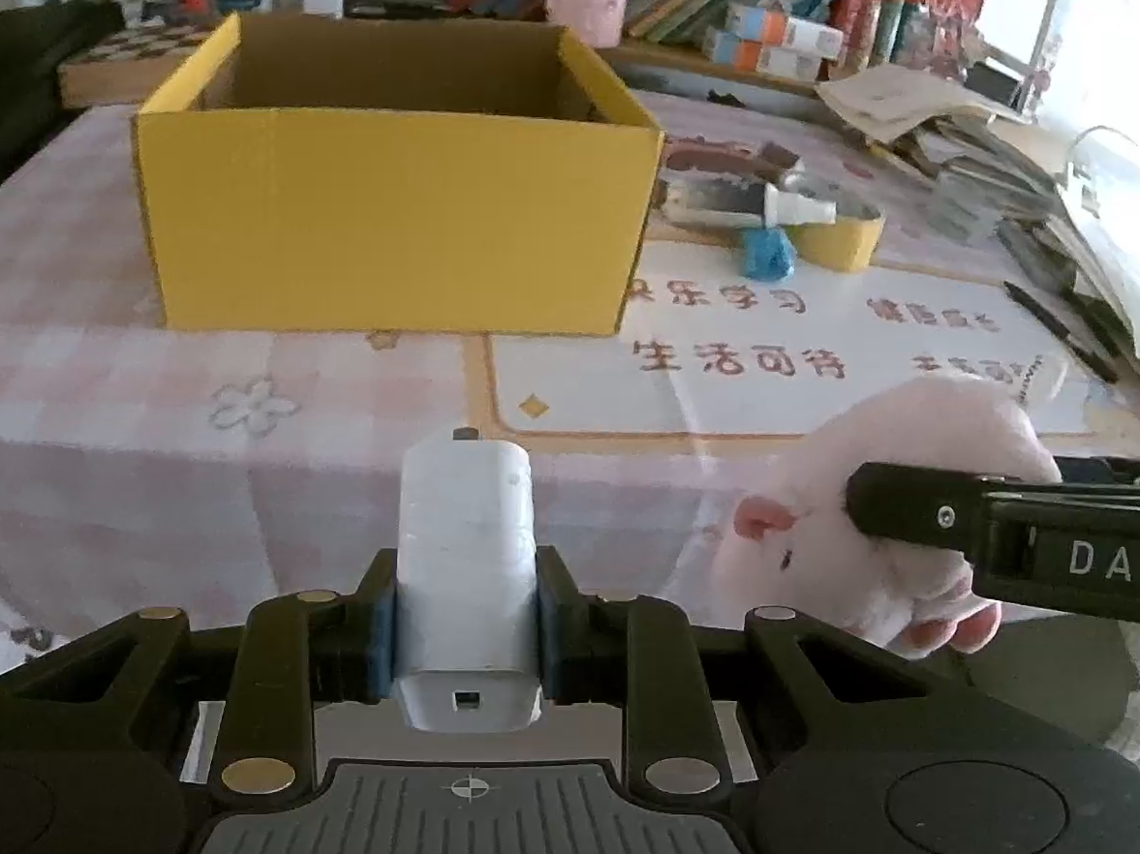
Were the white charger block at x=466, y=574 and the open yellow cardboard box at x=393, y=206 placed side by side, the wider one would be the open yellow cardboard box.
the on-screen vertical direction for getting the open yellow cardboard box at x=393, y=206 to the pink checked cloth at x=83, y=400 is down
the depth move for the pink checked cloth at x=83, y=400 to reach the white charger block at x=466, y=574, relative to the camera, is closer
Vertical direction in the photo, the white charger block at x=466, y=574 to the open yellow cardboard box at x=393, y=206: up.
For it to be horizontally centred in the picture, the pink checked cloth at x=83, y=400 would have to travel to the right.
